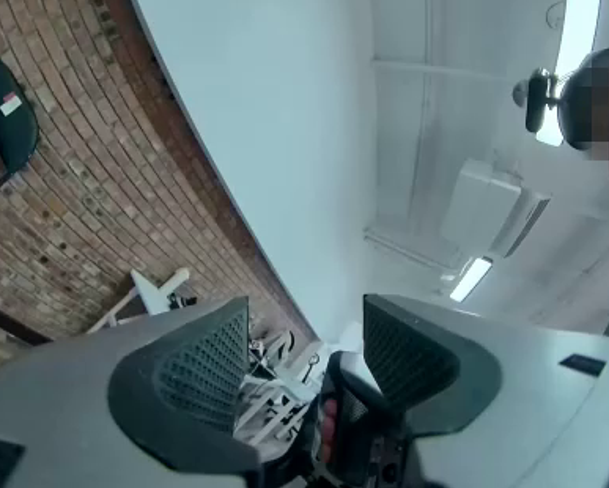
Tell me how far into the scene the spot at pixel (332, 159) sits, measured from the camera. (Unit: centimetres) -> About 179.7cm
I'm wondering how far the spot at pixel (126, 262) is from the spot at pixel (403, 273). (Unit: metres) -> About 3.242m
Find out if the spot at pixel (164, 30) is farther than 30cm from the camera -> Yes
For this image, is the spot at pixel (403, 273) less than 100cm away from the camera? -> No
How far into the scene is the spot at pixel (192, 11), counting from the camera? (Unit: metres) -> About 0.582m
